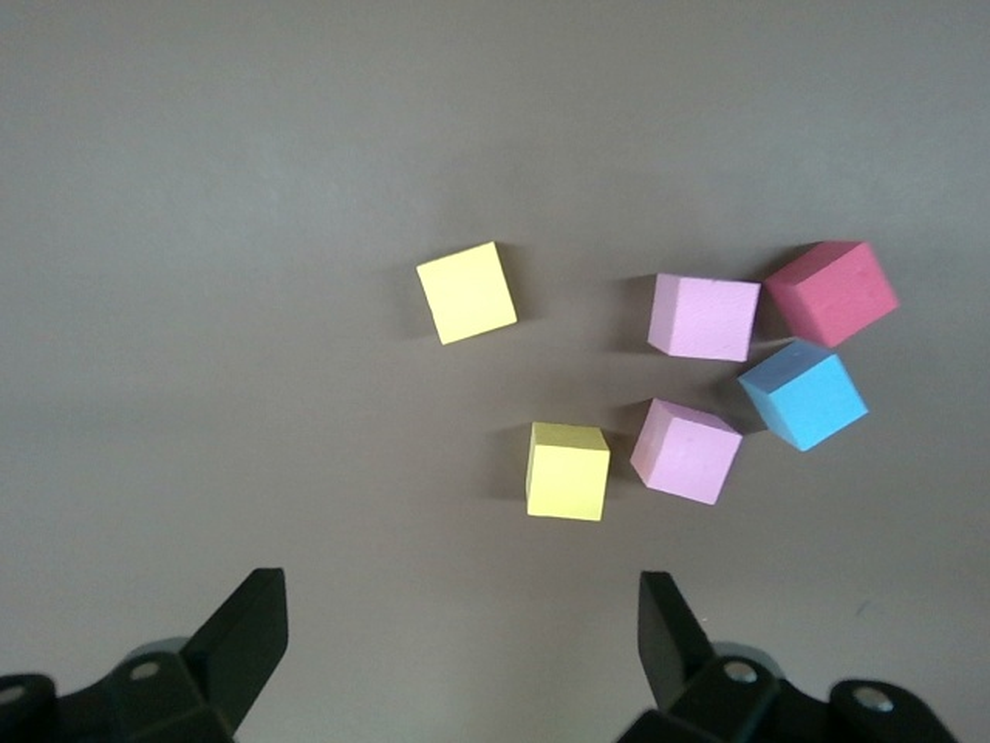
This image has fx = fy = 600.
Prompt: Which side of the pink block at (686, 449) is its near side to the gripper, right or left, as the camera sees it?
Response: Left

Prompt: To back off from the pink block at (686, 449), should the gripper head left or right in the camera's view?
Response: Left

Prompt: Does the yellow block at (466, 287) sit sideways between the blue block at (802, 390) and the image's right edge?
Response: No

Prompt: In a horizontally flipped copy of this photo, which side of the yellow block at (466, 287) would the blue block at (802, 390) be on: left or right?
Response: Left

